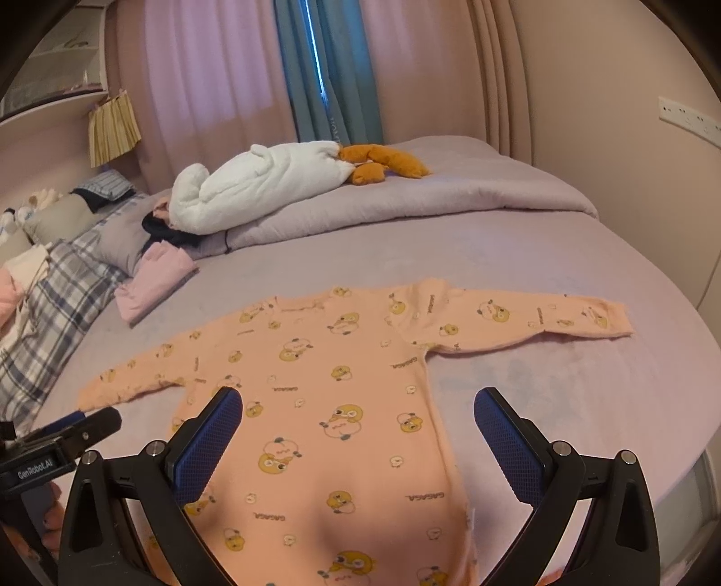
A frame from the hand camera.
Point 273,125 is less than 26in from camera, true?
No
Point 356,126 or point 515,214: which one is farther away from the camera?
Point 356,126
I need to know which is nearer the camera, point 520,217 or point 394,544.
Point 394,544
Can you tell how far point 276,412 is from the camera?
12.2in
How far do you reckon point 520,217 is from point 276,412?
27.5in
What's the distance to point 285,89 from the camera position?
40.3in
